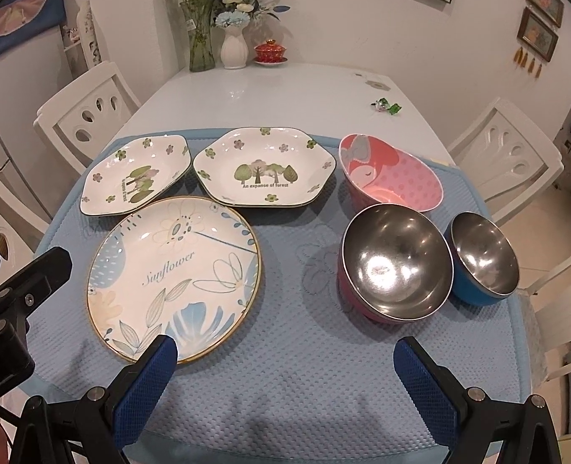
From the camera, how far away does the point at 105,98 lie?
50.8cm

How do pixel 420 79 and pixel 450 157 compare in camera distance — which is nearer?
pixel 450 157

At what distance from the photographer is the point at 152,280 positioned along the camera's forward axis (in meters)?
0.249

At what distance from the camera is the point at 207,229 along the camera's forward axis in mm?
291

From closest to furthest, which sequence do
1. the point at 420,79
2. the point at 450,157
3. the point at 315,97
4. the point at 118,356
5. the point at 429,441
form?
1. the point at 429,441
2. the point at 118,356
3. the point at 450,157
4. the point at 315,97
5. the point at 420,79

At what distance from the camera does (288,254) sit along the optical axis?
0.283 metres

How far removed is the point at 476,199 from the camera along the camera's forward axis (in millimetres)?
367

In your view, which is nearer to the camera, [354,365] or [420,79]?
[354,365]

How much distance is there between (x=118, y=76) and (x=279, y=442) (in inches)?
35.25

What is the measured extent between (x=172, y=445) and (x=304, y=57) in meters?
1.045

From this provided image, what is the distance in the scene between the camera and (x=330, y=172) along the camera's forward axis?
0.324 m

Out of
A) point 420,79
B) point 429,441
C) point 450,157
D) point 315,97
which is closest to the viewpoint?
point 429,441

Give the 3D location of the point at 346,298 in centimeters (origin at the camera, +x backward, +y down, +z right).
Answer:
(-23.5, 6.3, 5.9)

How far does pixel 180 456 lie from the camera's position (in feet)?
0.480

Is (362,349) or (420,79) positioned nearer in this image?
(362,349)

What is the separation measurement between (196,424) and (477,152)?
3.061 feet

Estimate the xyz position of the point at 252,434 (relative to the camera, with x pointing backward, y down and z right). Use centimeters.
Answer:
(-16.8, 17.0, -2.8)

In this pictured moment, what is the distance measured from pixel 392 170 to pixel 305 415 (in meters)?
0.324

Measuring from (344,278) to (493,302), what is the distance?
18.2cm

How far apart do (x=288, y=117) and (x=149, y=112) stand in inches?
13.85

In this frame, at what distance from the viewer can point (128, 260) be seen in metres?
0.261

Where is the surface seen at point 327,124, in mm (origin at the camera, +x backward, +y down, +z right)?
(-487, -219, 83)

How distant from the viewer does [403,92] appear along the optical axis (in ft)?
2.717
